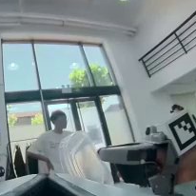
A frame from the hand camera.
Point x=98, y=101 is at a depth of 4.788 m.
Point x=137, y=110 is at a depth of 5.240 m.
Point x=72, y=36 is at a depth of 4.936 m.
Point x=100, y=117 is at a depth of 4.615 m.
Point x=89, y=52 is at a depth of 5.509 m.
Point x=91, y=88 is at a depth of 4.799 m.
